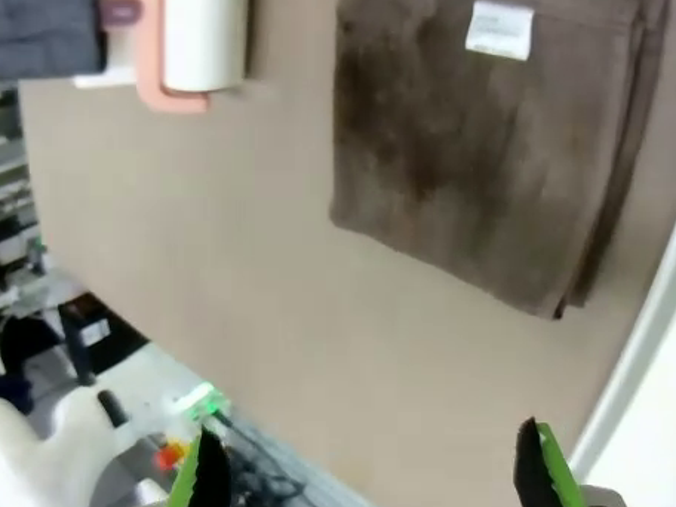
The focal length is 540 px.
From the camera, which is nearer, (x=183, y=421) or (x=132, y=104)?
(x=132, y=104)

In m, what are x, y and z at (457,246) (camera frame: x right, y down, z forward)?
(0.064, -0.004, 0.285)

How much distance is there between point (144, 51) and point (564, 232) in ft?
0.886

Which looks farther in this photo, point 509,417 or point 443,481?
point 443,481

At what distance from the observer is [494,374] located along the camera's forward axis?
31.2cm

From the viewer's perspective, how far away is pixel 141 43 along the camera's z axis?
1.032 feet

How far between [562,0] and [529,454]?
0.183m

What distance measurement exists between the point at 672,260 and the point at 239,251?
0.319 metres

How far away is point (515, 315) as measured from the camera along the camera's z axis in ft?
0.951

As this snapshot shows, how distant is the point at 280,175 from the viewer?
37.0 centimetres

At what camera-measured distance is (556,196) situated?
23.9cm

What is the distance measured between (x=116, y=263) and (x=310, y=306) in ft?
0.999

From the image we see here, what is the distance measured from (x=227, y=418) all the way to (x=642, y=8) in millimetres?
768

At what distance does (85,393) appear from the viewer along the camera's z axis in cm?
66.8

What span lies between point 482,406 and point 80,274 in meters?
0.568

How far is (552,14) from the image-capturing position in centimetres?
20.6

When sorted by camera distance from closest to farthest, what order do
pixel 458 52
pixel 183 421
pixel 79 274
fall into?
pixel 458 52
pixel 79 274
pixel 183 421

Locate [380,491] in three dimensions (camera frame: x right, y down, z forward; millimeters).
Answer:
(35, 201, 429)

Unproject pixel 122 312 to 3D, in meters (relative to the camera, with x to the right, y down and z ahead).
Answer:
(-0.266, 0.070, 0.632)

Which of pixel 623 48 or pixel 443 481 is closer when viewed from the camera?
pixel 623 48

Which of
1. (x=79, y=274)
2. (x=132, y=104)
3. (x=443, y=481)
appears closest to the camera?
(x=443, y=481)

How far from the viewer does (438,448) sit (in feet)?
1.202

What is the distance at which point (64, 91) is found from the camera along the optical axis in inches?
21.42
